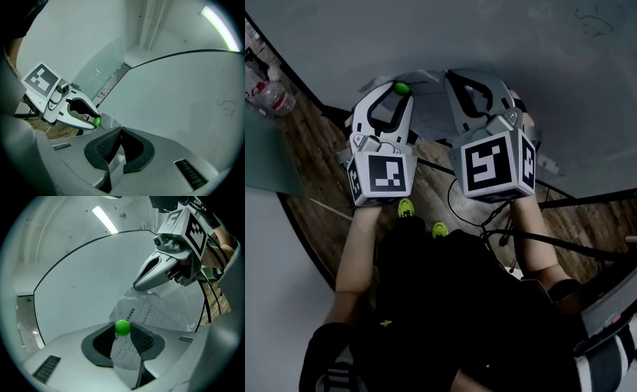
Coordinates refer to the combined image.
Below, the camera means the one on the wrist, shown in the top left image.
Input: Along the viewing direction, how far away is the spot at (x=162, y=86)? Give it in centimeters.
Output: About 17.0cm.
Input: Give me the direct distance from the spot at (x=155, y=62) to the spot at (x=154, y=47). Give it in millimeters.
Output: About 2557mm.
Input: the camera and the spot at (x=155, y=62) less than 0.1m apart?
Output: No.
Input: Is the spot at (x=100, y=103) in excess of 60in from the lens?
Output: No.
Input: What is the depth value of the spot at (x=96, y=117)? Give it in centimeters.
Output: About 15.7cm.
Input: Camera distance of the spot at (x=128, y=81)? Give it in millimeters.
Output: About 425mm.
